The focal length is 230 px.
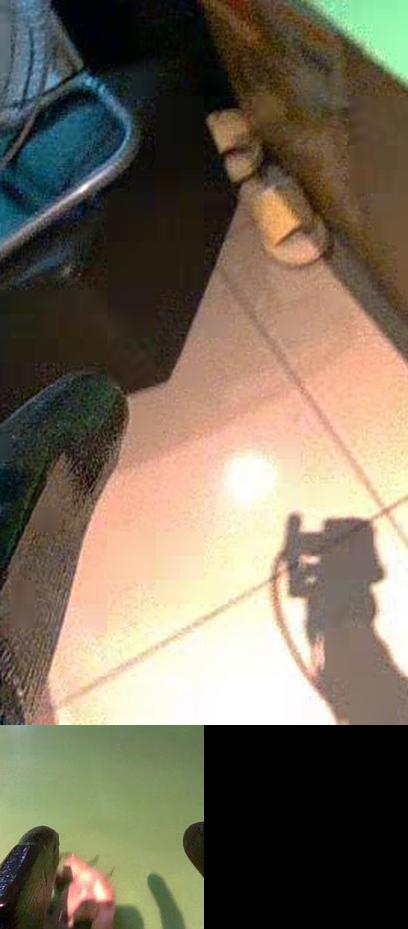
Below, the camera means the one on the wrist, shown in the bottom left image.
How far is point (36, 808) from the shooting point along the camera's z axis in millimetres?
184

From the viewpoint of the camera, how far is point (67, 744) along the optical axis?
0.255 m

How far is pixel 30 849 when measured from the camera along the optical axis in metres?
0.076

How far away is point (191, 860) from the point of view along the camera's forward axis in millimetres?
102

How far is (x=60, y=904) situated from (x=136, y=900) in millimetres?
51

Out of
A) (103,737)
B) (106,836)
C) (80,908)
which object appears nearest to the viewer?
(80,908)

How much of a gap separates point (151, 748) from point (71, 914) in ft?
0.773

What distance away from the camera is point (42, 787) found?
201 mm

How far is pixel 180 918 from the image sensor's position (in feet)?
0.479

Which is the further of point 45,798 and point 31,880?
point 45,798

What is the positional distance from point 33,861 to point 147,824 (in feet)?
0.458

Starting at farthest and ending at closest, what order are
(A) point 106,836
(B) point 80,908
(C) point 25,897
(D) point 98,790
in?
(D) point 98,790 → (A) point 106,836 → (B) point 80,908 → (C) point 25,897

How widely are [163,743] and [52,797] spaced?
0.187 m

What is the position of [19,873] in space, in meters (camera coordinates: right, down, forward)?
(-0.023, 0.013, 0.066)

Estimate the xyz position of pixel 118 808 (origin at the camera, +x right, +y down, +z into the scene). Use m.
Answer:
(0.015, -0.016, 0.202)

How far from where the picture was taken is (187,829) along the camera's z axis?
10.1 cm

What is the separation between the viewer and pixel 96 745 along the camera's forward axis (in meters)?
0.266

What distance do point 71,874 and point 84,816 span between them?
66mm

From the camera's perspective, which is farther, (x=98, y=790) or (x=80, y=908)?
(x=98, y=790)

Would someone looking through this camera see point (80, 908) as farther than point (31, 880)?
Yes

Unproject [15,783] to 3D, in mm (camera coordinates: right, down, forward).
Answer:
(-73, -37, 199)

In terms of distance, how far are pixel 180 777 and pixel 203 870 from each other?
189 mm

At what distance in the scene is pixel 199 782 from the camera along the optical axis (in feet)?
0.854
